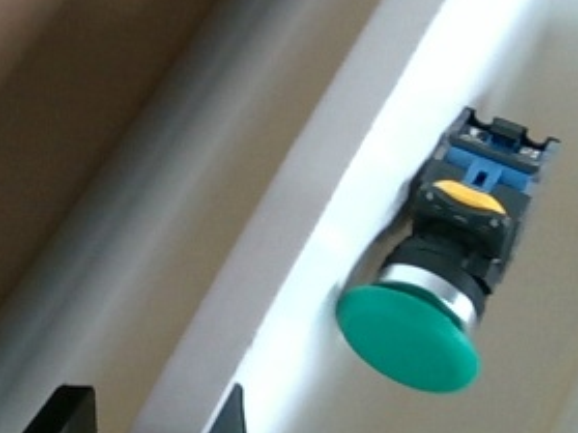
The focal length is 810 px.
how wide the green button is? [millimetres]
36 millimeters
